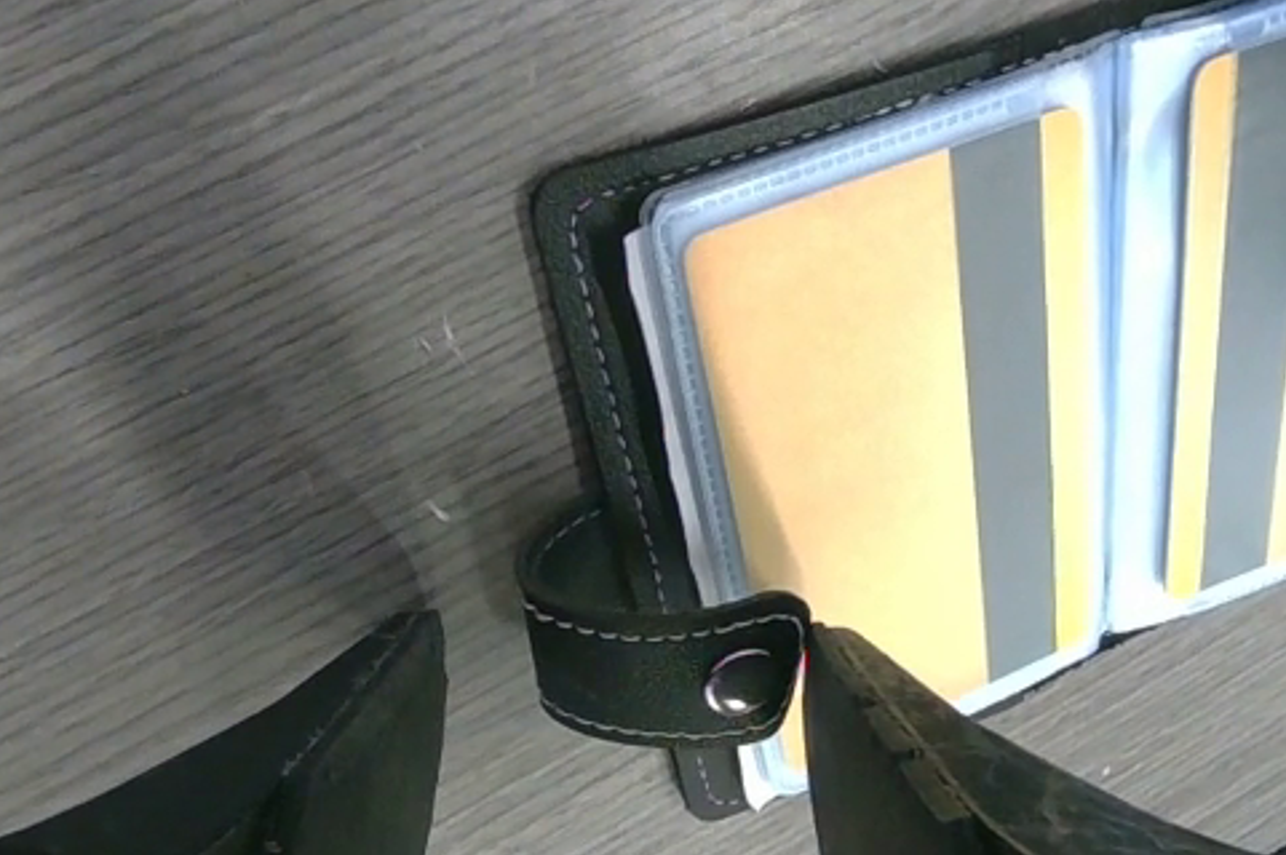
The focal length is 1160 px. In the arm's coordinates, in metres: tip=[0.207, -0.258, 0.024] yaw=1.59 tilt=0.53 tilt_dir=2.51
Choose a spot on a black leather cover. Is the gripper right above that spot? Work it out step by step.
Black leather cover: pixel (626, 637)
Going straight down, the gripper lands at: (613, 641)
Gap right in the image: about -0.002 m
Gap up in the image: about 0.008 m
Image right, in the arm's axes = (cos(yaw), sin(yaw)) = (cos(1.59), sin(1.59)) = (-0.019, 1.000)
Image up, in the arm's axes = (-sin(yaw), cos(yaw)) = (-1.000, -0.019)
Move = gap right * image right + gap up * image up = -0.002 * (-0.019, 1.000) + 0.008 * (-1.000, -0.019) = (-0.008, -0.002) m
New position = tip + move = (0.207, -0.258) + (-0.008, -0.002) = (0.199, -0.260) m
Length of the move = sqrt((-0.008)^2 + (-0.002)^2) = 0.008 m
Lined up (within 0.02 m)? 0.008 < 0.02, so yes
